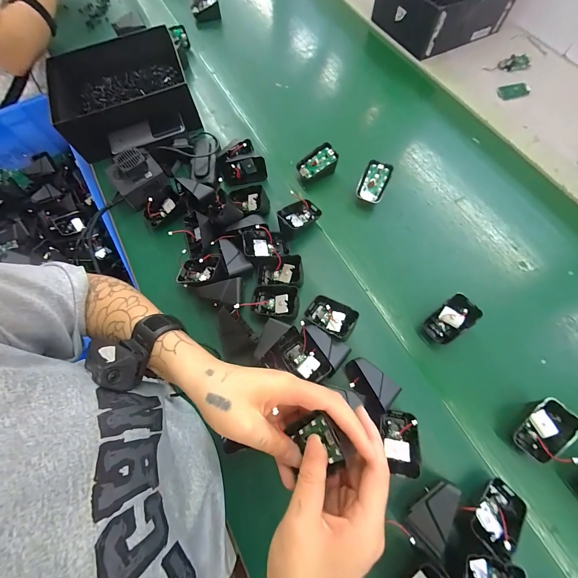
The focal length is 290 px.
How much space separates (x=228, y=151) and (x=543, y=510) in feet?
2.130

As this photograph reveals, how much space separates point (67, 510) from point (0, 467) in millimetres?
48

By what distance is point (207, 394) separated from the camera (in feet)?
0.749

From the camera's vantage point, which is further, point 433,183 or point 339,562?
point 433,183

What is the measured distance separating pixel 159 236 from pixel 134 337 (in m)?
0.250

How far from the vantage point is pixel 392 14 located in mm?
633

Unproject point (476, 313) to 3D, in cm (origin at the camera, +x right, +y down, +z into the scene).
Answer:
(24.7, 3.2, 37.8)

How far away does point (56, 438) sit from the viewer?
0.181 meters

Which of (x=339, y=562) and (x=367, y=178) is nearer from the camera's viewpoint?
(x=339, y=562)

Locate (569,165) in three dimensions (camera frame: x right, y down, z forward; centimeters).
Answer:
(49.9, -22.0, 51.0)

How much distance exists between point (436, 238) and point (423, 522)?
391 mm

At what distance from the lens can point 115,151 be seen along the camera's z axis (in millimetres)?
491

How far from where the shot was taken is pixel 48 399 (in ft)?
0.641

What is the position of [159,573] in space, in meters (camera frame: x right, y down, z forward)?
(-0.091, 0.201, 0.203)

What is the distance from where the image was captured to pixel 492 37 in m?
0.663

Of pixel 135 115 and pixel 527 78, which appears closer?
pixel 135 115

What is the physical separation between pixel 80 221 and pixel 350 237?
616 mm

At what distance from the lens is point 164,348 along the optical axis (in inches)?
10.49

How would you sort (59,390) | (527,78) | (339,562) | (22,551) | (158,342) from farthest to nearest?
(527,78)
(158,342)
(59,390)
(339,562)
(22,551)

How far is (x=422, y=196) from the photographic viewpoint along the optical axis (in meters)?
0.494

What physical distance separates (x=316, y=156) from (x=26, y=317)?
450 millimetres

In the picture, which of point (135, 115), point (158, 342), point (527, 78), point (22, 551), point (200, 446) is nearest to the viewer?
point (22, 551)

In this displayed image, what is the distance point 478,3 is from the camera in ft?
1.905
